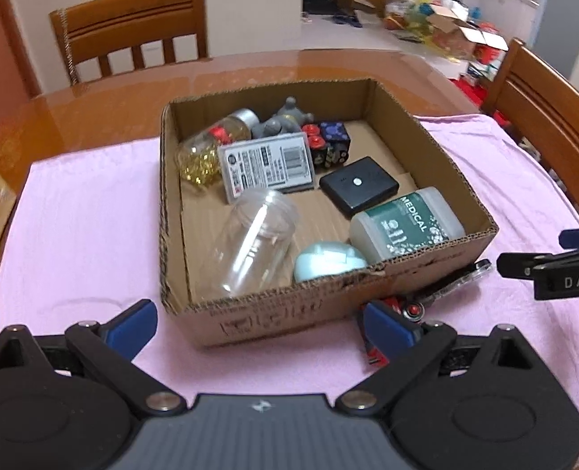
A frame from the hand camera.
depth at the spot at pixel (422, 85) ... 51.9 cm.
Distance (the spot at pixel (347, 179), the spot at pixel (115, 78)) ... 47.8 cm.
depth to the spot at pixel (115, 78) ... 50.0 cm.
depth to the spot at pixel (377, 199) ... 31.0 cm.
the spot at pixel (141, 378) distance from viewpoint ... 6.6 cm.
depth to the spot at pixel (123, 112) ... 42.7 cm.
the spot at pixel (308, 293) depth estimate ... 20.0 cm.
the spot at pixel (347, 179) depth (from camera) ... 31.5 cm.
